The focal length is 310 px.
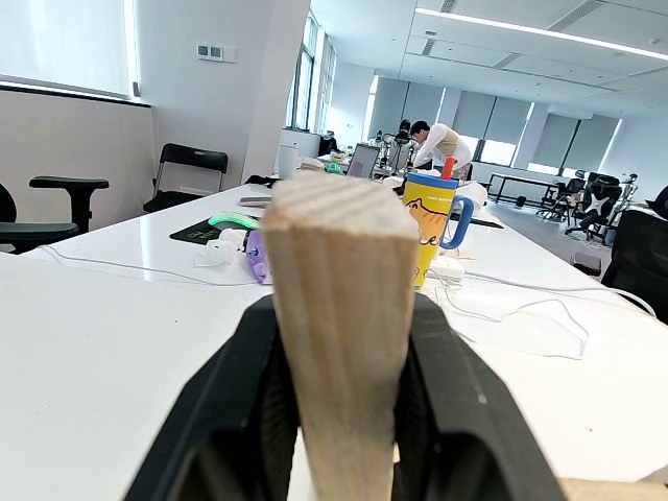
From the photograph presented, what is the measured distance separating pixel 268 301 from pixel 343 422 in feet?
0.105

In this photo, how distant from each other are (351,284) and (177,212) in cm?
88.5

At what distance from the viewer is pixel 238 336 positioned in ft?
0.209

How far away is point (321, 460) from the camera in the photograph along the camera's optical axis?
78mm

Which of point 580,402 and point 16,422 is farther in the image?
point 580,402

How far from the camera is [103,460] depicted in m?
0.228

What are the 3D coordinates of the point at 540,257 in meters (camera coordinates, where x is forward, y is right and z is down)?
(0.985, 0.617, -0.051)

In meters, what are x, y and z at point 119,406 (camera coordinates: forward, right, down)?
(0.272, -0.190, 0.114)

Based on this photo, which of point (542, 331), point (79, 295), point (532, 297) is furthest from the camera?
point (532, 297)

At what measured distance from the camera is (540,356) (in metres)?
0.454

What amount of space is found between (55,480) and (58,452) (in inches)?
0.92

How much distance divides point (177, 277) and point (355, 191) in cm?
51.0

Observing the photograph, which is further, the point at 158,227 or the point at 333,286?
the point at 158,227

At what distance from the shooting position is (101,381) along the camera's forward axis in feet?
0.960

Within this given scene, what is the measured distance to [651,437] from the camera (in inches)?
13.13

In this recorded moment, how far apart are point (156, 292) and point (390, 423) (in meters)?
0.467

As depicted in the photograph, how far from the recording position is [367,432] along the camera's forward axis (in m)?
0.072

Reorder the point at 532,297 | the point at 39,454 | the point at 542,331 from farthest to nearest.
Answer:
the point at 532,297
the point at 542,331
the point at 39,454

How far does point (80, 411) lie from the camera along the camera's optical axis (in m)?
0.260

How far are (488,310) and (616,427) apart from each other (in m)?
0.256

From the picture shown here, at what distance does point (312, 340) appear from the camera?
2.41 inches

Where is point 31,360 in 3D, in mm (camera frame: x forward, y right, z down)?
(300, -296, 83)
